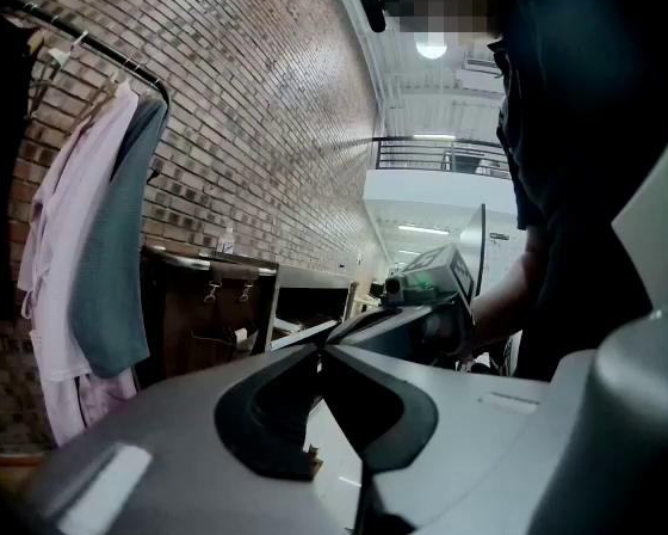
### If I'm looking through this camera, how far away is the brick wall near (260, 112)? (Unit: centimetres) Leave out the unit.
81.8

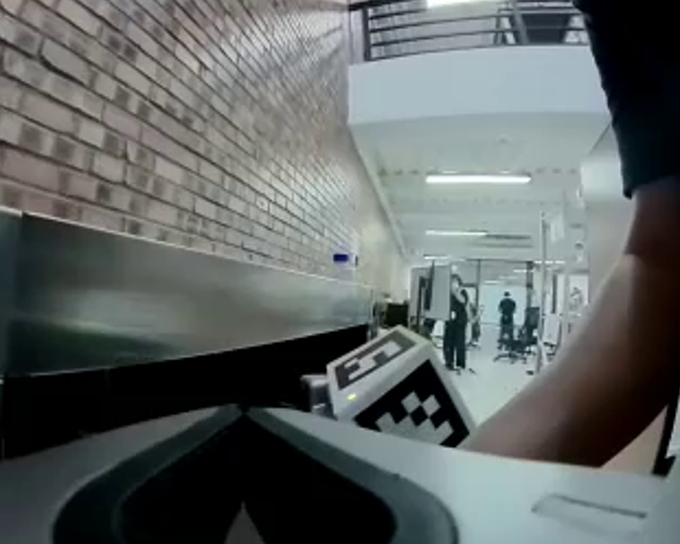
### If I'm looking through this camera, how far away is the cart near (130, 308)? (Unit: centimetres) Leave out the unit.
16.5

